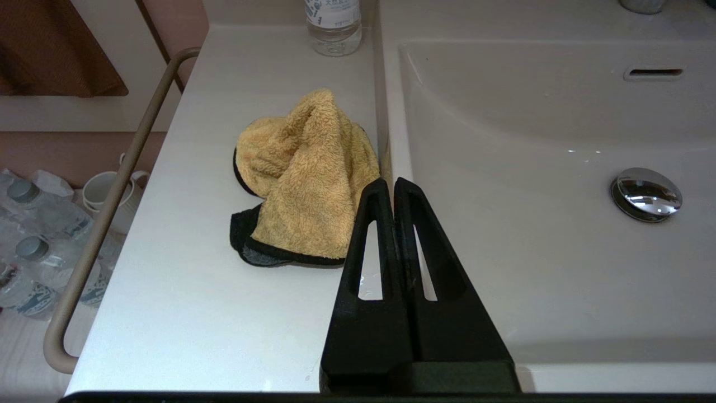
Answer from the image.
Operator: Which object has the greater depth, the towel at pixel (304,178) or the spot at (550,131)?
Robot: the spot at (550,131)
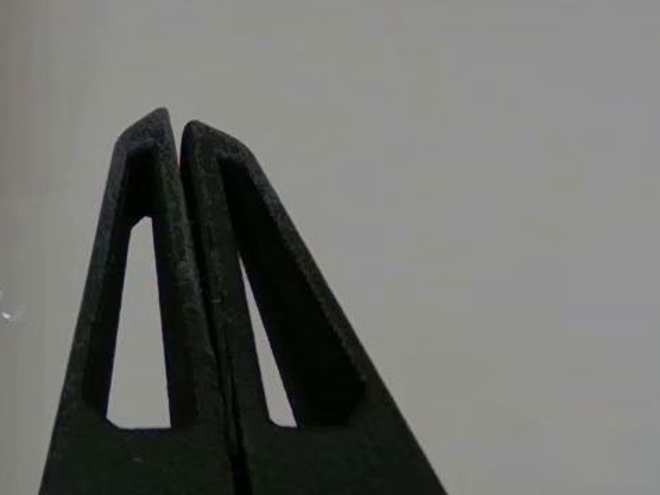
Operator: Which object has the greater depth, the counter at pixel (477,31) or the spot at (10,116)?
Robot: the counter at pixel (477,31)
